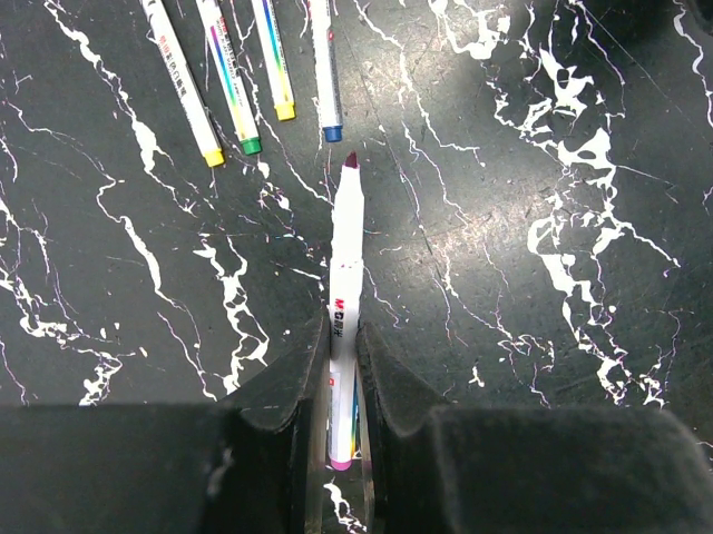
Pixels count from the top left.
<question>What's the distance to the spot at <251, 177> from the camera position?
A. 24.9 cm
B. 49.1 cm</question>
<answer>A</answer>
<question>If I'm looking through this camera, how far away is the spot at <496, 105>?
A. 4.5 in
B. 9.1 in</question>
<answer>B</answer>
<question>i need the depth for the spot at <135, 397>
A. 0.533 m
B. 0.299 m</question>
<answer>B</answer>
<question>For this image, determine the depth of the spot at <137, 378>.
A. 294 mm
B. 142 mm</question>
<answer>A</answer>
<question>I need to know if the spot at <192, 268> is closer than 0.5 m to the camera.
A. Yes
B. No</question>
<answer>A</answer>
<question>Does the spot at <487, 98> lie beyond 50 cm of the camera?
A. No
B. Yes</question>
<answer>A</answer>
